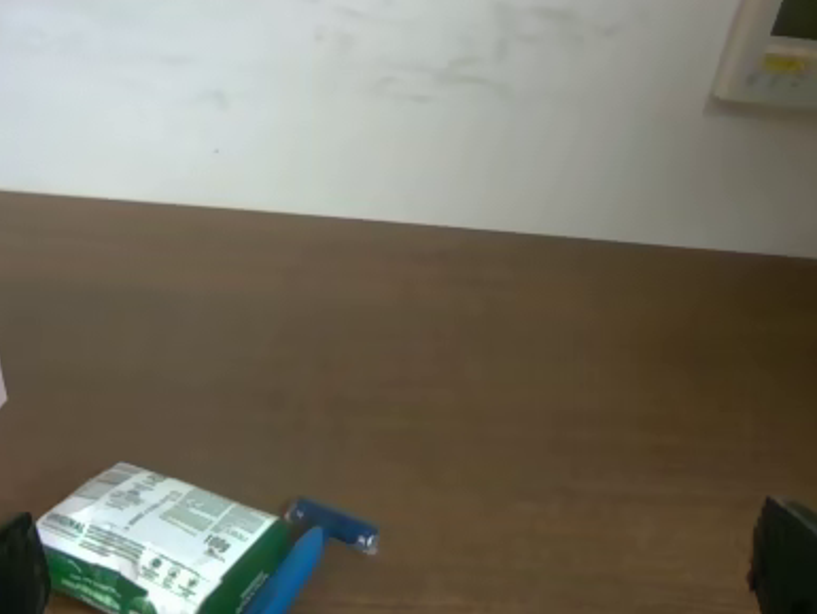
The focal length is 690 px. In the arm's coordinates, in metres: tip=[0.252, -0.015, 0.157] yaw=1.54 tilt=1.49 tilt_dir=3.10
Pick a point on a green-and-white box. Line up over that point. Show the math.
Green-and-white box: at (160, 542)
Going straight down, the gripper lands: below the image
Gap right in the image ≈ -0.064 m
Gap up in the image ≈ 0.109 m
Image right, in the arm's axes = (cos(yaw), sin(yaw)) = (cos(1.54), sin(1.54)) = (0.031, 1.000)
Image up, in the arm's axes = (-sin(yaw), cos(yaw)) = (-1.000, 0.031)
Move = gap right × image right + gap up × image up = -0.064 × (0.031, 1.000) + 0.109 × (-1.000, 0.031) = (-0.111, -0.061) m
Goal = tip + move = (0.252, -0.015) + (-0.111, -0.061) = (0.141, -0.076) m
Length of the move = √((-0.111)² + (-0.061)²) = 0.127 m
Lined up before the move (within 0.02 m)? 0.127 ≥ 0.02, so no
